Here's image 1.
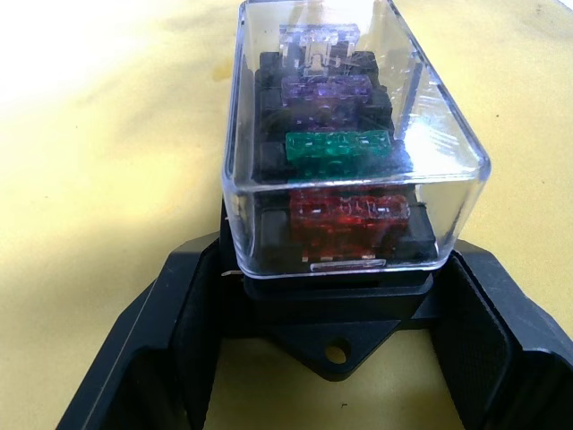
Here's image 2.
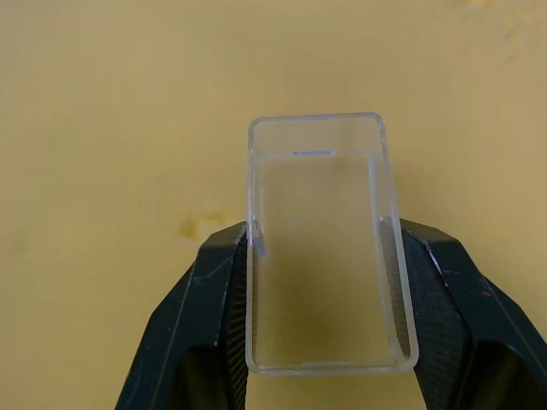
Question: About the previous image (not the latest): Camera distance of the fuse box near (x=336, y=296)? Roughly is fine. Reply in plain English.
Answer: The distance from the camera to the fuse box near (x=336, y=296) is 72 millimetres.

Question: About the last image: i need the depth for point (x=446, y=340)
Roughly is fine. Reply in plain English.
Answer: The estimated depth of point (x=446, y=340) from the camera is 64 millimetres.

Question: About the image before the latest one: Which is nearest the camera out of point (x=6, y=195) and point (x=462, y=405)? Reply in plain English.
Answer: Out of point (x=6, y=195) and point (x=462, y=405), closest to the camera is point (x=462, y=405).

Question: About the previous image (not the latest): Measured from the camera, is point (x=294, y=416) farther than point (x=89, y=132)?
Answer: No.

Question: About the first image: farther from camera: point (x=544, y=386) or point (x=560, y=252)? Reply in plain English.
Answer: From the camera's viewpoint, the farther of point (x=544, y=386) and point (x=560, y=252) is point (x=560, y=252).

